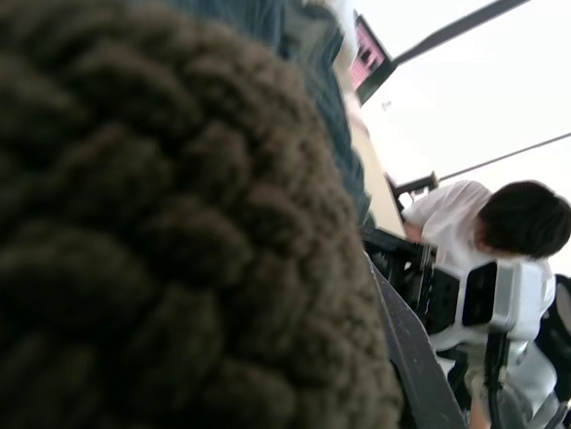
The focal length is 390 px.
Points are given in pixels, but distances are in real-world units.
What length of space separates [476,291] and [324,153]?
0.218 metres

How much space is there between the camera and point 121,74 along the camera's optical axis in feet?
0.163

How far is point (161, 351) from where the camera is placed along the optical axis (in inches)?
1.89

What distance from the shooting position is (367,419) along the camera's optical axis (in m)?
0.063

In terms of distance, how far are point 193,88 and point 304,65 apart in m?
0.418

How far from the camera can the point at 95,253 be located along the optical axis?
4.8 cm

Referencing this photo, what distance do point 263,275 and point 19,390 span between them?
3.3 cm

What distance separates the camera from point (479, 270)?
0.250 meters

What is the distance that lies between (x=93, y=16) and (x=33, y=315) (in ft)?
0.131

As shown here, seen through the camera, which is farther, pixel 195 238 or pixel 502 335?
pixel 502 335

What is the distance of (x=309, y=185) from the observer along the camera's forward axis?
6.8 centimetres

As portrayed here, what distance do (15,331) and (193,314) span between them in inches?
0.83

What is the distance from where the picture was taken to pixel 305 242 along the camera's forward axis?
0.209ft

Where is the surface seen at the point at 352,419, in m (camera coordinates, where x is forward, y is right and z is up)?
(0.061, 0.011, -0.033)

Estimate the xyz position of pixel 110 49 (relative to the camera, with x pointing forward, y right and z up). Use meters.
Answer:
(0.051, -0.024, 0.022)

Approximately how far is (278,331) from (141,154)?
0.031 meters

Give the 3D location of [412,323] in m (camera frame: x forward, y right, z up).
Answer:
(0.084, 0.028, -0.024)

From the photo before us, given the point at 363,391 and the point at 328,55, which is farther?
the point at 328,55

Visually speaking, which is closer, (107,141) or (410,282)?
(107,141)

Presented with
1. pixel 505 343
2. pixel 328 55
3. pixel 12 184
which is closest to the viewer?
pixel 12 184

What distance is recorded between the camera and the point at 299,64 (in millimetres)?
435

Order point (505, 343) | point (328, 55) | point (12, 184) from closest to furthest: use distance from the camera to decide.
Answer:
point (12, 184)
point (505, 343)
point (328, 55)

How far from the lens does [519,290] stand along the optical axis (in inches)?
9.02
